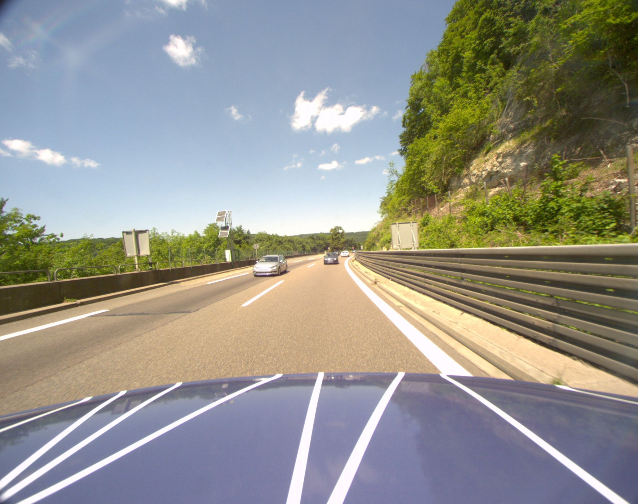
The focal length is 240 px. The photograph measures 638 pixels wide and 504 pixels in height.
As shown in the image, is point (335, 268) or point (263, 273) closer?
point (263, 273)

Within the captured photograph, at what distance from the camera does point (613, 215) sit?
5.27 meters

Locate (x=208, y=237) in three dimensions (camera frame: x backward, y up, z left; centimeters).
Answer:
(-3218, 190, 1495)

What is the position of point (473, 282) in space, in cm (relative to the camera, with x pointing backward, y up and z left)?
(-447, -59, -294)

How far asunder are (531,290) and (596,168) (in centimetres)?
1161

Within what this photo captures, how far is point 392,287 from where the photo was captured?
966cm

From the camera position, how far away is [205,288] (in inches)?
466

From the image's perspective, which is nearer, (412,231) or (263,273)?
(412,231)

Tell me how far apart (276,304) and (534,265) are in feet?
21.0

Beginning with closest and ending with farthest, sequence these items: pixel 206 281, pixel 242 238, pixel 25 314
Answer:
pixel 25 314 → pixel 206 281 → pixel 242 238

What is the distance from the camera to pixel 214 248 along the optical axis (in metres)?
32.2

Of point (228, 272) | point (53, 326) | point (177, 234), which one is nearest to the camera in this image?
point (53, 326)

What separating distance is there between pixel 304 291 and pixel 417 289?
453 cm

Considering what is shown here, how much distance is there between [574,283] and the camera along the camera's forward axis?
2.59 metres

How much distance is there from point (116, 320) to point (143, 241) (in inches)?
253

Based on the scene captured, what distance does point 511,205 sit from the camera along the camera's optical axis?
30.5 feet

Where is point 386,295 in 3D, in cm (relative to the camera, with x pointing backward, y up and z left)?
(-858, -159, -246)

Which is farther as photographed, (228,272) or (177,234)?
(177,234)

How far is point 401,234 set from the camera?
11.5 meters

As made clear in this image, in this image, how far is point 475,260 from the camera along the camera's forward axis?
4287 millimetres

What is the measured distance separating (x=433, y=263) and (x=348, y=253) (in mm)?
51807

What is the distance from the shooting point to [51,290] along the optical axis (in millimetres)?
7527

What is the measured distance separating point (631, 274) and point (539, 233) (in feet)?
21.9
